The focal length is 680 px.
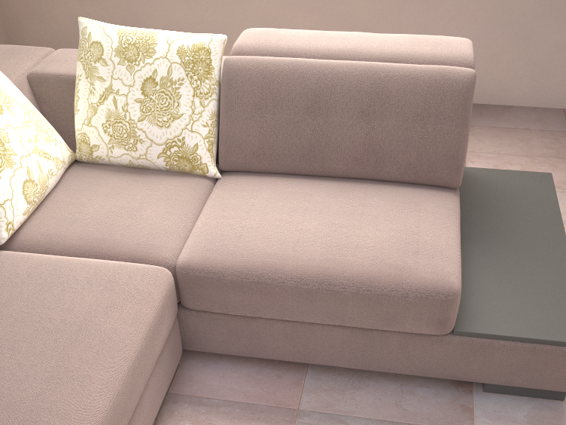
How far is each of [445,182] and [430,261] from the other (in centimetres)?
42

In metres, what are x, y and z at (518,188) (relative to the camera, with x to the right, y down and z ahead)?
(0.84, -0.08, 2.53)

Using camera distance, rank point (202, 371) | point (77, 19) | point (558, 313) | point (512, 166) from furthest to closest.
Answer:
point (77, 19)
point (512, 166)
point (202, 371)
point (558, 313)

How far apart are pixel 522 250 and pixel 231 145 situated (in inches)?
38.8

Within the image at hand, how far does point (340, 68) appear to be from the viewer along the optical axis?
2250 mm

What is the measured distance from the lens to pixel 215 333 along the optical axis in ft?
6.56

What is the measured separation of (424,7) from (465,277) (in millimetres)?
1934

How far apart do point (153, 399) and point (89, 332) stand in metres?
0.28

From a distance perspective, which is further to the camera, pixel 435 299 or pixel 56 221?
pixel 56 221

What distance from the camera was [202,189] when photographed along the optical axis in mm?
2240

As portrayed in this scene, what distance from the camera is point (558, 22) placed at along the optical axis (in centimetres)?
353

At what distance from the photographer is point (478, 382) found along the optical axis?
192cm

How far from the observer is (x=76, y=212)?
82.6 inches

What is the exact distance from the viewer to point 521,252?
218 cm

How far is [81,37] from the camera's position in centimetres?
238

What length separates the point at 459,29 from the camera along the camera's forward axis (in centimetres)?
363

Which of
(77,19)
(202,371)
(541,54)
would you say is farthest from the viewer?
(77,19)

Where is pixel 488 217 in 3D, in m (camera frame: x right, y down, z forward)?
(0.70, 0.02, 2.36)

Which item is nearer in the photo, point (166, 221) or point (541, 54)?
point (166, 221)

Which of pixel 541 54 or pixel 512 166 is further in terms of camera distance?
pixel 541 54

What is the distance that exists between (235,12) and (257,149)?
5.64 feet

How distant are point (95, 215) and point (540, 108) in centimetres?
255

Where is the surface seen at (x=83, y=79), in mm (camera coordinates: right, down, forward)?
(-644, -415, 2349)
